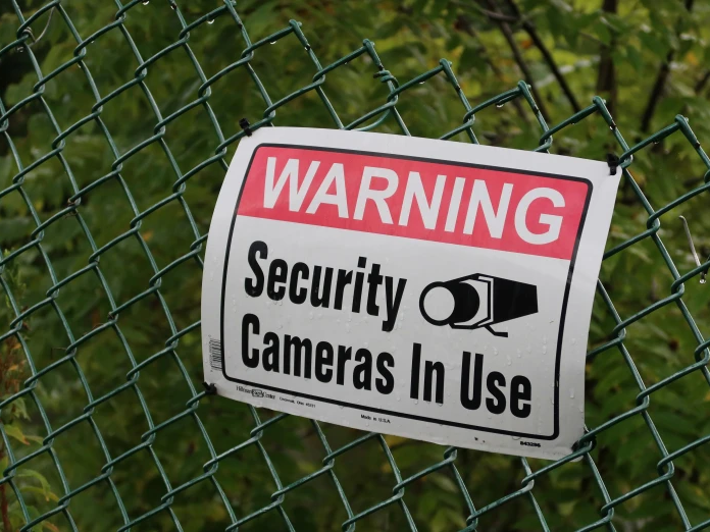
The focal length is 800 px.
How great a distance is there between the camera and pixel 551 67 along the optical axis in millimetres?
3166

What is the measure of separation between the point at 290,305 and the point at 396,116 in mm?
397

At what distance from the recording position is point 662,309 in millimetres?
2649

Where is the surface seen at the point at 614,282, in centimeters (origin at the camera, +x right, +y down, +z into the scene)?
(85, 5, 260)

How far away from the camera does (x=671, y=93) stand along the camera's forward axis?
322 centimetres

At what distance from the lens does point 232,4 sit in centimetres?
166

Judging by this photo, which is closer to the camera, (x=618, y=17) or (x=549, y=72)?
(x=618, y=17)

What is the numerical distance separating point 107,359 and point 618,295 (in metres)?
1.80

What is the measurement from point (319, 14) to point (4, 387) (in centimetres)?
145

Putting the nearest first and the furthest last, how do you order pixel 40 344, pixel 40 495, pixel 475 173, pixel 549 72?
pixel 475 173, pixel 40 495, pixel 40 344, pixel 549 72

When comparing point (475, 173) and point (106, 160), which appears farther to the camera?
point (106, 160)

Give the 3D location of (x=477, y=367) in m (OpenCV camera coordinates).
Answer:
(0.20, 0.17, 1.31)

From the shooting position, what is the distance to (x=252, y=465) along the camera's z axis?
2.71 m

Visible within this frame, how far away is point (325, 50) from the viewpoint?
275 cm

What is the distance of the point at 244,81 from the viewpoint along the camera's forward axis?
2536 mm

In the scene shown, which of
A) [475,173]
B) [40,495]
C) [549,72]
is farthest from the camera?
[549,72]

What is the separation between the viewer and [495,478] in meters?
3.43

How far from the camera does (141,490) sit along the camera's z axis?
10.7 feet

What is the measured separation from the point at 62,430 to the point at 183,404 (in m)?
0.97

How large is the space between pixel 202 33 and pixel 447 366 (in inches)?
69.0

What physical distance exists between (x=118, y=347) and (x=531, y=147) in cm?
163

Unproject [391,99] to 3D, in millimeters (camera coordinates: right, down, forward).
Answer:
(67, -311, 1491)

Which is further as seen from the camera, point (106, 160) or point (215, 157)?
point (106, 160)
